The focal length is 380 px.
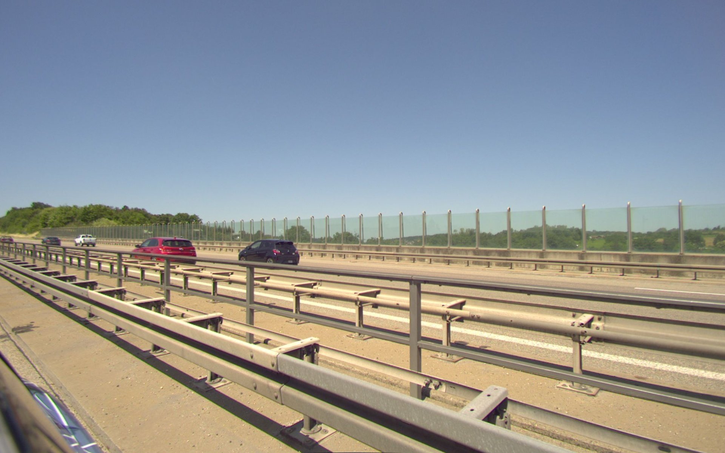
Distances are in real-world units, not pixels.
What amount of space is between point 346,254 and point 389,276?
13.3 metres

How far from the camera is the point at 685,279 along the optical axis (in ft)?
55.4

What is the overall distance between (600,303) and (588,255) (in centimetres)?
1211

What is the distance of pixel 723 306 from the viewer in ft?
31.3

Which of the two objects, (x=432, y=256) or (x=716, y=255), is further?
(x=432, y=256)

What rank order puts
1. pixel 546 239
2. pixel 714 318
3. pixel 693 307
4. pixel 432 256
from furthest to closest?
pixel 432 256 > pixel 546 239 > pixel 693 307 > pixel 714 318

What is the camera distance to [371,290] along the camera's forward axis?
452 inches

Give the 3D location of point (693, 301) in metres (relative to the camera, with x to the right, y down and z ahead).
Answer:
(9.18, 2.03, 10.28)

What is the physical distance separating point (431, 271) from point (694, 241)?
39.9 feet

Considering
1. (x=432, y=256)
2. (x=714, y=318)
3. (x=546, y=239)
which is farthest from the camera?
(x=432, y=256)

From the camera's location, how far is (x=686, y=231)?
17.4 m

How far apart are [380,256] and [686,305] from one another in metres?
19.2

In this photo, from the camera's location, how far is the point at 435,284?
1354cm

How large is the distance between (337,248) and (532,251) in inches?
619

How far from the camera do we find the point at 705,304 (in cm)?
978

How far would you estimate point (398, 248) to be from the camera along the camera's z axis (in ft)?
92.2

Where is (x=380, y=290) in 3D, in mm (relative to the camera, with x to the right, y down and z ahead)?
(705, 1919, 11378)

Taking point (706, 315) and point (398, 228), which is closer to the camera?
point (706, 315)

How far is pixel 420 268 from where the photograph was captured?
2350 cm

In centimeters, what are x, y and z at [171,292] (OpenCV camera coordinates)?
(-463, 163, 941)

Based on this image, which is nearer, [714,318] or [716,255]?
[714,318]

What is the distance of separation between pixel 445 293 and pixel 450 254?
14.5 metres

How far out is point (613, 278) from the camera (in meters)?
17.7
